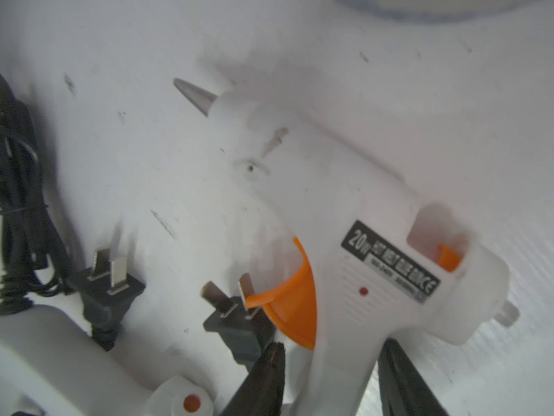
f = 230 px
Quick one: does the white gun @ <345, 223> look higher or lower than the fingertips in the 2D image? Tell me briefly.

In the 2D image, the white gun @ <345, 223> appears higher than the fingertips.

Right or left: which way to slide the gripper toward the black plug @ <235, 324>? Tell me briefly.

Relative to the gripper, the black plug @ <235, 324> is on the left.

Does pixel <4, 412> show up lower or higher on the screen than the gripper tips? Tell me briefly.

Pixel <4, 412> is lower in the shot.

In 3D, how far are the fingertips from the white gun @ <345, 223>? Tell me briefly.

The distance separating the white gun @ <345, 223> from the fingertips is 5.6 cm.

